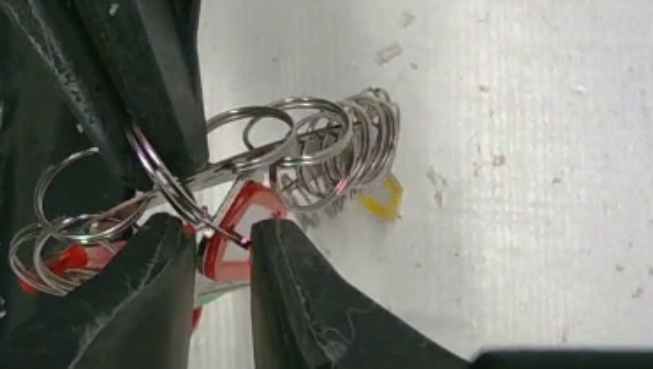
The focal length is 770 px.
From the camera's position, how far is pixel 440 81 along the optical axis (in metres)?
0.323

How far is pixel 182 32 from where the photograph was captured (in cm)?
14.4

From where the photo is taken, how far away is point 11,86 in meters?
0.336

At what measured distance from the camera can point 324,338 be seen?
0.087 m

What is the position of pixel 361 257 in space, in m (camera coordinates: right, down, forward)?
(0.013, 0.029, 0.316)

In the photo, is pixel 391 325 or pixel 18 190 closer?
pixel 391 325

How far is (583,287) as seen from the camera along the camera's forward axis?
308 mm

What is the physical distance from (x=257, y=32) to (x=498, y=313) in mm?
153

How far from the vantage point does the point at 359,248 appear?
31.6cm

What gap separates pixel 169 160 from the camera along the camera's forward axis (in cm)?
13.3

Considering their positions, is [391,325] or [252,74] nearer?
[391,325]

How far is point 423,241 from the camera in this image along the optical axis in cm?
31.5

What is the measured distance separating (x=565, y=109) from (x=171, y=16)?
0.707 ft

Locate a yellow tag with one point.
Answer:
(382, 197)

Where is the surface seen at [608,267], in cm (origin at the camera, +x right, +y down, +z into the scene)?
(10.6, 3.1, 30.8)

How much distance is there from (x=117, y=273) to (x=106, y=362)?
0.104 ft

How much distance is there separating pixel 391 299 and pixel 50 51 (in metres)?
0.215
